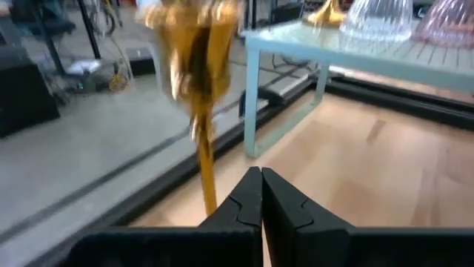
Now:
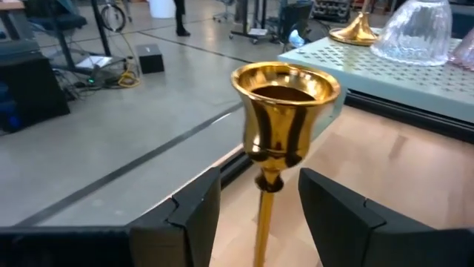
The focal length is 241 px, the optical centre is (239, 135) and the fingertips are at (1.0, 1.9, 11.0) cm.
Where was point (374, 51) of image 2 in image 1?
[342, 29]
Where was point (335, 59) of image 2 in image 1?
[307, 40]
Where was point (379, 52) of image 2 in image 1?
[347, 28]
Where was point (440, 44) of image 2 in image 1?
[402, 20]
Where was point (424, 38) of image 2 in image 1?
[386, 13]
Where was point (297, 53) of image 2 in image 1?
[269, 34]
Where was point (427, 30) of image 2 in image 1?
[389, 5]
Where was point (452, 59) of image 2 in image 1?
[415, 35]
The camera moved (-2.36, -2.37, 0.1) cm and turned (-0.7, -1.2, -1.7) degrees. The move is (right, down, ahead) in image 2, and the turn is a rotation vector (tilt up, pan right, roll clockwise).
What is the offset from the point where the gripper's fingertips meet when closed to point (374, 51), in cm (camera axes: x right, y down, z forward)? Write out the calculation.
Same point in image 1: (342, 29)
Lens distortion: small
Without the rotation = (342, 29) rotated by (0.7, 1.2, 1.7) degrees = (352, 28)
Disparity in y = 28 - 51 = -23 px
Pixels from centre = 28 - 135 = -107 px
Depth = (focal length * move down - pixels from centre * move ahead) / disparity = (241 * (-2.37) - (-107) * 0.1) / (-23) = (-571.17 - (-10.7)) / (-23) = -560.47 / (-23) = 24.4 cm
Right of the camera: about 13.9 cm
Down from the camera: about -8.6 cm
From the fingertips = (right, down, depth) - fingertips = (13.9, -8.6, 24.4) - (1.0, 1.9, 11.0) = (12.9, -10.5, 13.4) cm
If I closed now, would that point be between the fingertips? no
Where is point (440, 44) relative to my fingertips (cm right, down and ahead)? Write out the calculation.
Same point in image 1: (402, 20)
Lens distortion: small
Without the rotation = (402, 20) rotated by (0.7, 1.2, 1.7) degrees = (414, 20)
Disparity in x = 414 - 440 = -26 px
Pixels from centre = 414 - 239 = 175 px
Depth = (focal length * move right - pixels from centre * move ahead) / disparity = (241 * (-2.36) - 175 * 0.1) / (-26) = (-568.76 - 17.5) / (-26) = -586.26 / (-26) = 22.5 cm
Right of the camera: about 19.1 cm
Down from the camera: about -8.6 cm
From the fingertips = (right, down, depth) - fingertips = (19.1, -8.6, 22.5) - (1.0, 1.9, 11.0) = (18.1, -10.5, 11.5) cm
If I closed now, would that point be between the fingertips? no
